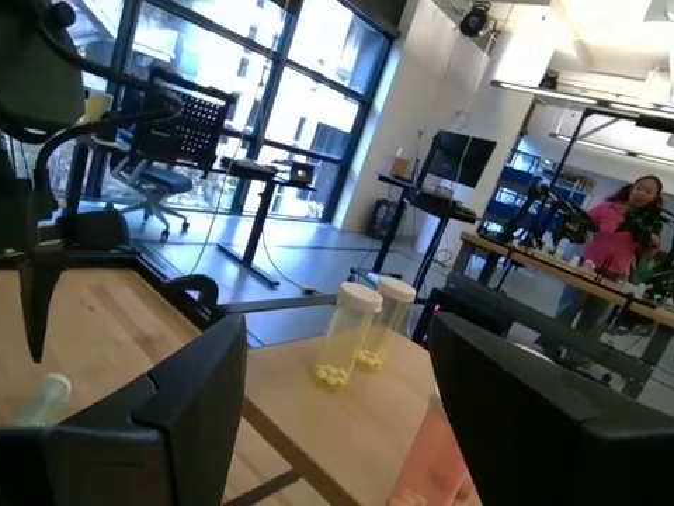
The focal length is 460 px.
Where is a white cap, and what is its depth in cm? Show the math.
Pixel: (357, 295)
Edges: (340, 291), (381, 305)
Apparent size = √((381 - 340)² + (305 - 291)²) = 43 px
Physical size ≈ 2.5 cm
Depth = focal length × physical size / apparent size = 460 × 2.5 / 43 = 26.7 cm
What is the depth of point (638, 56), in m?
4.559
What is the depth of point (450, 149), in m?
3.300
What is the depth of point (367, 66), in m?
4.879
